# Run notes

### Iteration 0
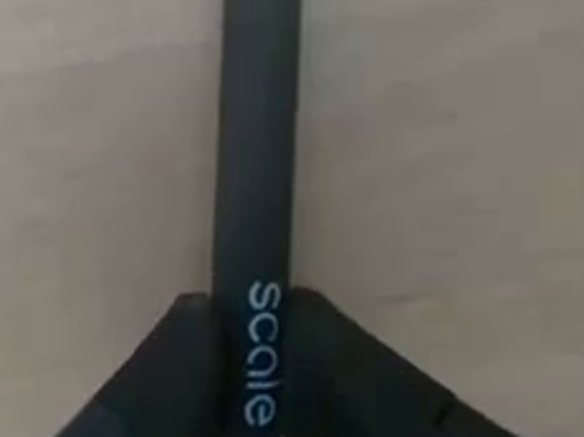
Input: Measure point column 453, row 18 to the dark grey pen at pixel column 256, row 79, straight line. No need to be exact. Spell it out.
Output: twenty-seven millimetres
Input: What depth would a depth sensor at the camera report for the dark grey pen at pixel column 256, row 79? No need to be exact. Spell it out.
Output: ninety-three millimetres

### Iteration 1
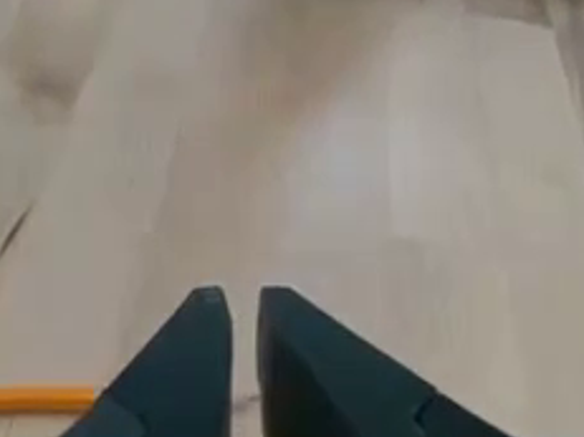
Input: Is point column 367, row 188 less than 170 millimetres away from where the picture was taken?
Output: no
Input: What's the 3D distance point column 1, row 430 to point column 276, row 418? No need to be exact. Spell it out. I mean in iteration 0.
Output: thirty-five millimetres

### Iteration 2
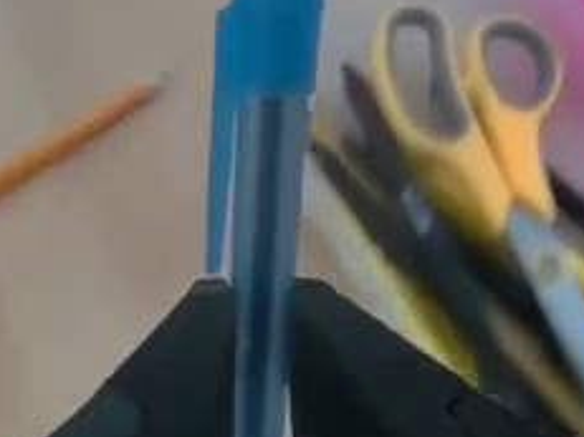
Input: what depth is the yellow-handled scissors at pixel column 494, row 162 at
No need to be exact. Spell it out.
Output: three hundred seven millimetres

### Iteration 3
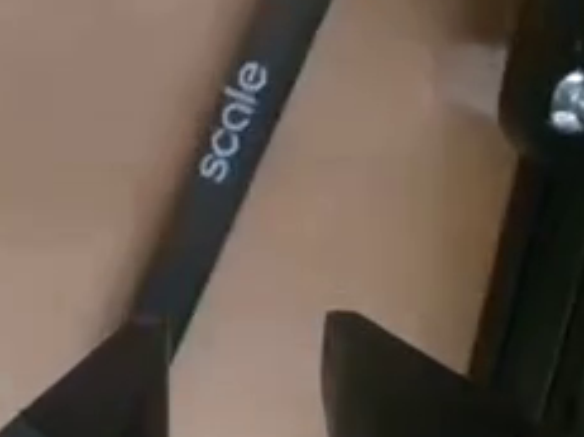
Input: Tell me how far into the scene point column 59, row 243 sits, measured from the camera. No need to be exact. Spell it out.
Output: one hundred twenty-one millimetres
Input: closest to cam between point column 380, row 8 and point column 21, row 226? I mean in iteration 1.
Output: point column 21, row 226
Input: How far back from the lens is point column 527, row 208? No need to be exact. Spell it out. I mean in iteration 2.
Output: three hundred two millimetres
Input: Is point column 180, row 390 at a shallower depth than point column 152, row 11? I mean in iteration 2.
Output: yes
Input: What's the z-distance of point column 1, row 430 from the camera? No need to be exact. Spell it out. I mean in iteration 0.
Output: one hundred millimetres
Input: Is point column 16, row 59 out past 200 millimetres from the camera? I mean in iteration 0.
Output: no
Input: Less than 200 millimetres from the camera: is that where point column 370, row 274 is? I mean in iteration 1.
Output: no
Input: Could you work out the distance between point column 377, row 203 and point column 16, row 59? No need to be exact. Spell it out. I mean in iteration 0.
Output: forty-eight millimetres
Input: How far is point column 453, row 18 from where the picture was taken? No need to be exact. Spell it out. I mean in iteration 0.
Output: one hundred three millimetres
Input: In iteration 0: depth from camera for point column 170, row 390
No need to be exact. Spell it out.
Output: seventy-five millimetres
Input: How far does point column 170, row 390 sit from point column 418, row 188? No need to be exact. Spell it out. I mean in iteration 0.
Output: forty-two millimetres
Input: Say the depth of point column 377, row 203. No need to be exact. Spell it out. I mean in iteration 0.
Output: one hundred one millimetres
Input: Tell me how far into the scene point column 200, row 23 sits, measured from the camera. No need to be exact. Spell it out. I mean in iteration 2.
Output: three hundred fifty-four millimetres
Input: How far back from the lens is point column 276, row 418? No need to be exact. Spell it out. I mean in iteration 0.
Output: ninety-eight millimetres
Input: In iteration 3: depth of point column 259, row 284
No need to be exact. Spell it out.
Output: one hundred thirty-nine millimetres
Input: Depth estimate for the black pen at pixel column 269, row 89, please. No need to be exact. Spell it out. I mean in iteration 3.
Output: one hundred twenty-one millimetres
